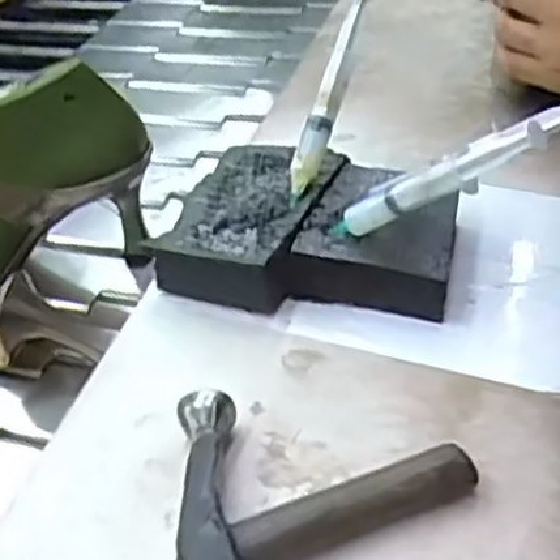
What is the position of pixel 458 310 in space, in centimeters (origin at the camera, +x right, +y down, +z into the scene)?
(9.8, 1.6, 50.0)

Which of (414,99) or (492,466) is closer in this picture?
(492,466)

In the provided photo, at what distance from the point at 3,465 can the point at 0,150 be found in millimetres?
196

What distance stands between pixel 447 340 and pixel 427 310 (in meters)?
0.019

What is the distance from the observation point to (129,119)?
0.586 m

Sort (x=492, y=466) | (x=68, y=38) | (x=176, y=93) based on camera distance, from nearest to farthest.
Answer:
(x=492, y=466)
(x=176, y=93)
(x=68, y=38)

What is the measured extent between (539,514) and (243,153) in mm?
299

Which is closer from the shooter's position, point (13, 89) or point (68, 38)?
point (13, 89)

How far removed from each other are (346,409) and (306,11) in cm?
66.7

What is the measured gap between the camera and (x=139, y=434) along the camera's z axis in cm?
45.0

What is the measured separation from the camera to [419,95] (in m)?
0.682

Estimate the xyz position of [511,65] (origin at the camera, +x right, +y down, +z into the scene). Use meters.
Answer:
(0.159, -0.147, 0.617)

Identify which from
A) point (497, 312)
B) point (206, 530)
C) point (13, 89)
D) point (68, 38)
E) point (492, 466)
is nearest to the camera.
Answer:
point (206, 530)

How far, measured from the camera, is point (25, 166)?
0.577 m

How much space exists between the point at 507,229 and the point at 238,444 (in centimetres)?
22.1

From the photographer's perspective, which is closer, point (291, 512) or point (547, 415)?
point (291, 512)

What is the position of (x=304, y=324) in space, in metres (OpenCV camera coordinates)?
(0.014, 0.024, 0.503)

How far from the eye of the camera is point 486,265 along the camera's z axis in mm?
527

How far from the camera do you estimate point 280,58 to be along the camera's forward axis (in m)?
0.951

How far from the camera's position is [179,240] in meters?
0.520

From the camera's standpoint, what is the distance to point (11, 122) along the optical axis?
0.569 meters

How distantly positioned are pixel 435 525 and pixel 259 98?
20.85 inches

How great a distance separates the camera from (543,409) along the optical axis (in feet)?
1.451
